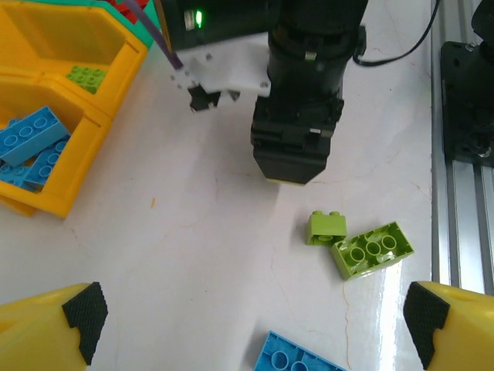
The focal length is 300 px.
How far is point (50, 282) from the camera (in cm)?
28.1
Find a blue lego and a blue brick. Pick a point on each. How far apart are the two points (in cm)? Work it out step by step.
Blue lego: at (280, 355), depth ≈ 23.4 cm
Blue brick: at (36, 131), depth ≈ 31.3 cm
Difference across the image ≈ 30.9 cm
Depth difference = 31.3 - 23.4 = 7.9 cm
Total distance = sqrt(difference across the image^2 + depth difference^2) = sqrt(30.9^2 + 7.9^2) = 31.9 cm
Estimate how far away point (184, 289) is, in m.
0.28
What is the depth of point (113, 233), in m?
0.30
